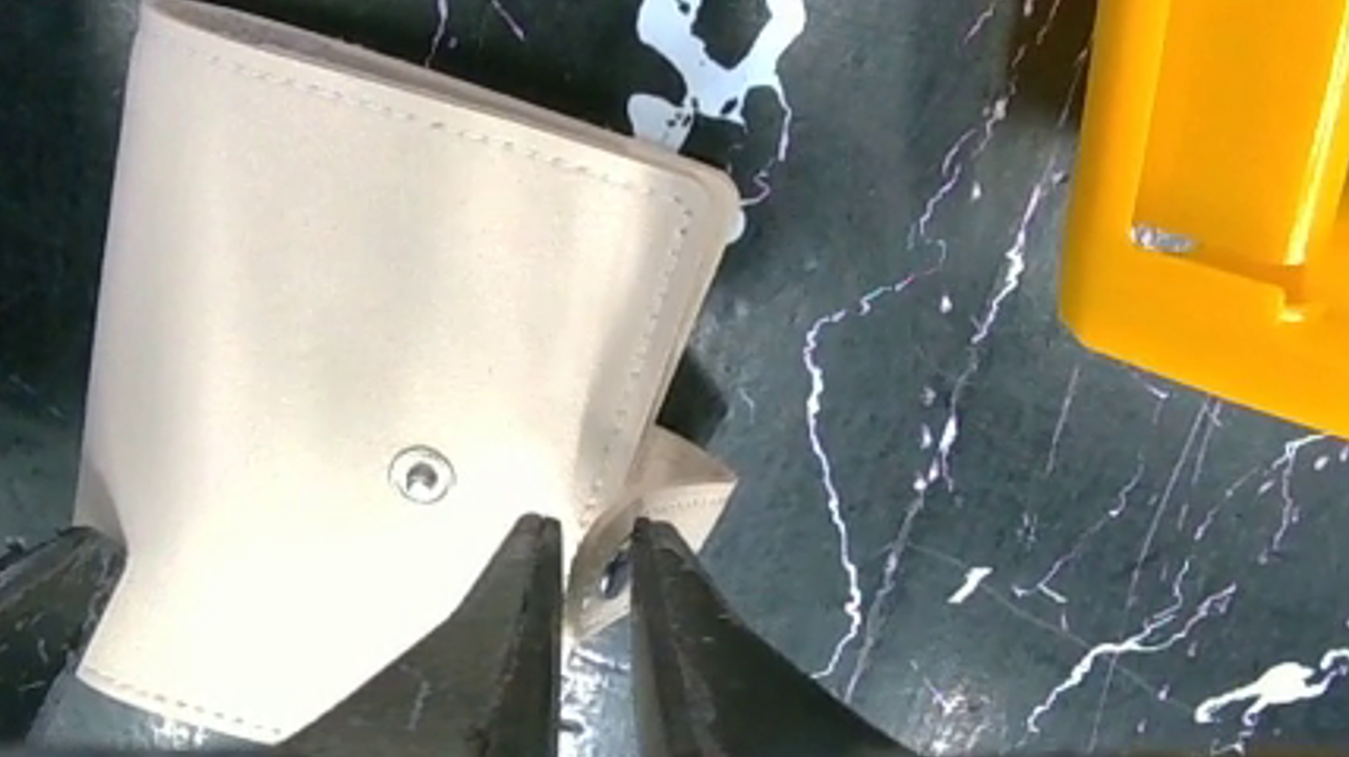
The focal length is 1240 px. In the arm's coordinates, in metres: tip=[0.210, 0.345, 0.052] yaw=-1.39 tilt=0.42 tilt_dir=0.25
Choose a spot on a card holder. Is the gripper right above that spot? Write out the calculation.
Card holder: at (354, 421)
Where the gripper would land: (605, 483)
Gap right in the picture ≈ -0.034 m
Gap up in the picture ≈ 0.009 m
Picture right, in the arm's axes = (cos(yaw), sin(yaw)) = (cos(-1.39), sin(-1.39)) = (0.180, -0.984)
Picture up, in the arm's axes = (-sin(yaw), cos(yaw)) = (0.984, 0.180)
Move = gap right × picture right + gap up × picture up = -0.034 × (0.180, -0.984) + 0.009 × (0.984, 0.180) = (0.003, 0.035) m
New position = tip + move = (0.210, 0.345) + (0.003, 0.035) = (0.213, 0.380) m
Distance to move = √(0.003² + 0.035²) = 0.035 m
Lined up (within 0.02 m)? 0.035 ≥ 0.02, so no
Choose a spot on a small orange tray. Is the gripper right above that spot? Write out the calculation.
Small orange tray: at (1265, 7)
Where the gripper would land: (605, 483)
Gap right in the picture ≈ 0.067 m
Gap up in the picture ≈ 0.064 m
Picture right, in the arm's axes = (cos(yaw), sin(yaw)) = (cos(-1.39), sin(-1.39)) = (0.180, -0.984)
Picture up, in the arm's axes = (-sin(yaw), cos(yaw)) = (0.984, 0.180)
Move = gap right × picture right + gap up × picture up = 0.067 × (0.180, -0.984) + 0.064 × (0.984, 0.180) = (0.075, -0.054) m
New position = tip + move = (0.210, 0.345) + (0.075, -0.054) = (0.285, 0.291) m
Distance to move = √(0.075² + (-0.054)²) = 0.092 m
Lined up (within 0.02 m)? 0.092 ≥ 0.02, so no
